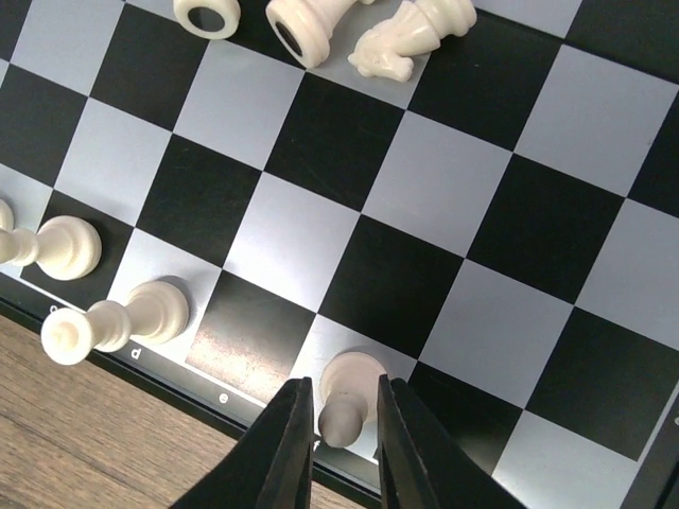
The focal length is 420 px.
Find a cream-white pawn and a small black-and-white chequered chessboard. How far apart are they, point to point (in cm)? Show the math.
Cream-white pawn: pixel (154, 315), depth ≈ 11.6 cm
Small black-and-white chequered chessboard: pixel (465, 223), depth ≈ 11.5 cm
Difference across the image ≈ 9.1 cm
Depth difference = 11.6 - 11.5 = 0.1 cm
Straight-line distance = √(difference across the image² + depth difference²) = √(9.1² + 0.1²) = 9.1 cm
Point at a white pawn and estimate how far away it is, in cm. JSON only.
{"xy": [350, 379], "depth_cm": 10.8}
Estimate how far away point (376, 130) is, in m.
0.117
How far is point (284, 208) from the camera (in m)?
0.121
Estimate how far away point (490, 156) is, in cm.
11.3
